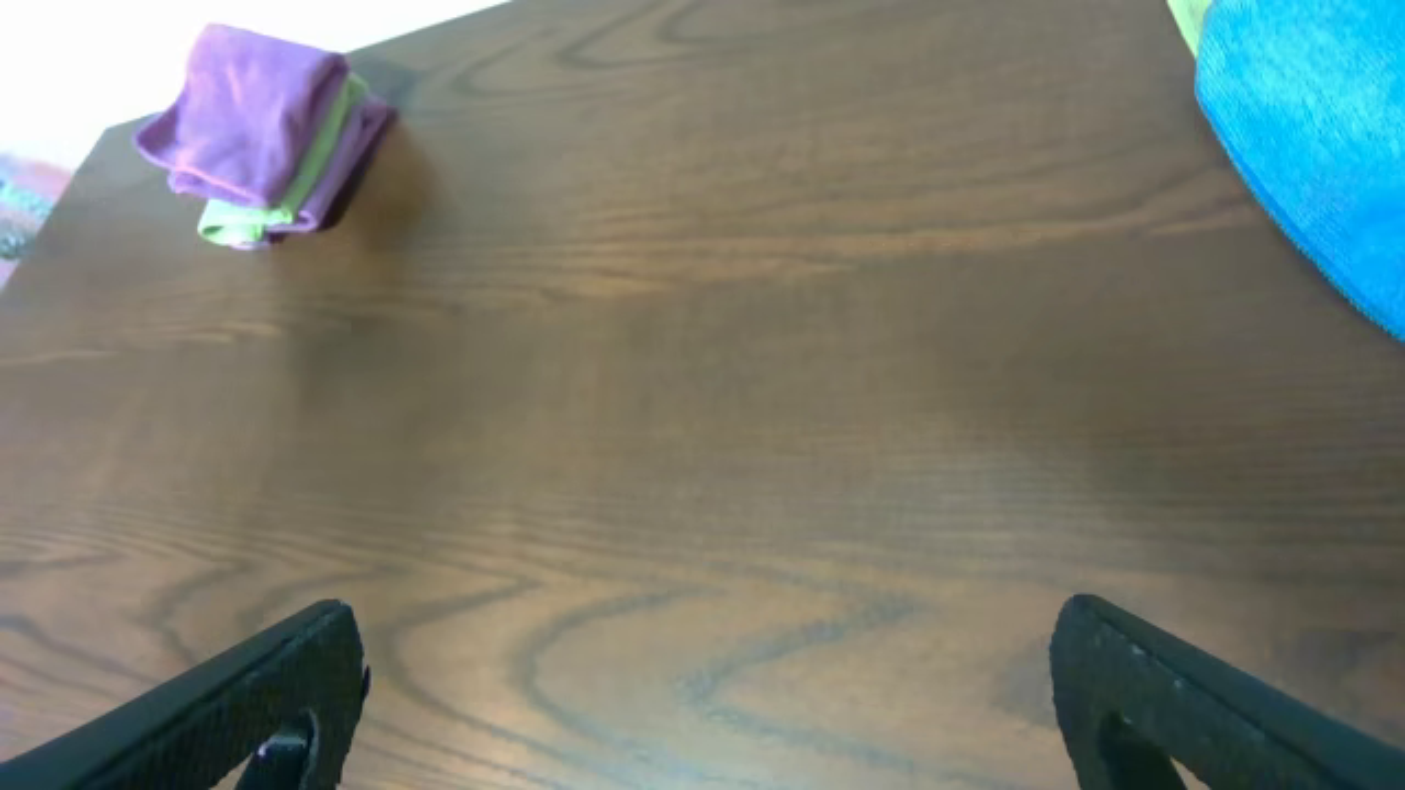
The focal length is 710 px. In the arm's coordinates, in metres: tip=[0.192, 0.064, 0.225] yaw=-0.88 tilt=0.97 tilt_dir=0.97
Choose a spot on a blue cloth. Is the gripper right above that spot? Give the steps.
Blue cloth: at (1300, 66)
Spot straight below the gripper: (913, 733)
Offset right in the image ~ 0.217 m
Offset up in the image ~ 0.280 m
Image right, in the arm's axes = (cos(yaw), sin(yaw)) = (cos(-0.88), sin(-0.88)) = (0.637, -0.771)
Image up, in the arm's axes = (-sin(yaw), cos(yaw)) = (0.771, 0.637)
Move = offset right * image right + offset up * image up = 0.217 * (0.637, -0.771) + 0.280 * (0.771, 0.637) = (0.354, 0.011) m
New position = tip + move = (0.192, 0.064) + (0.354, 0.011) = (0.546, 0.075) m
Distance to move = sqrt(0.354**2 + 0.011**2) = 0.354 m
Lined up (within 0.02 m)? 0.354 >= 0.02, so no
